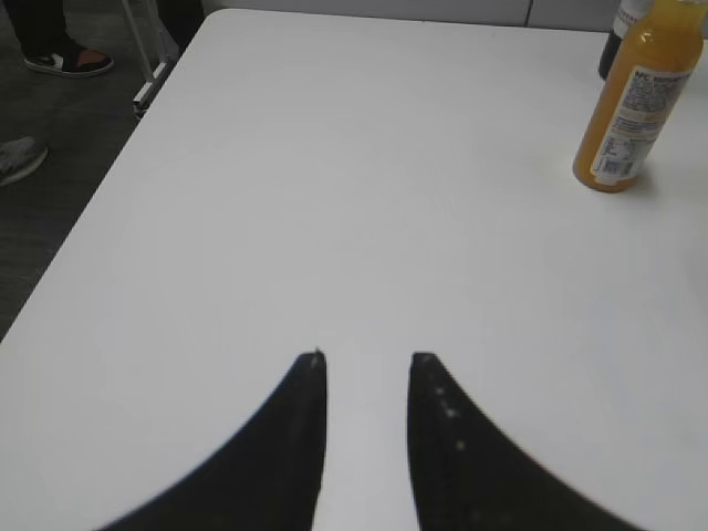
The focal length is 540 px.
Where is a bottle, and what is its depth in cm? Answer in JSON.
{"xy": [662, 47], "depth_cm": 38.2}
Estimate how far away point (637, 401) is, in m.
0.360
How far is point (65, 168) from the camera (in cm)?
159.1
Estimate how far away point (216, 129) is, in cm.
56.5
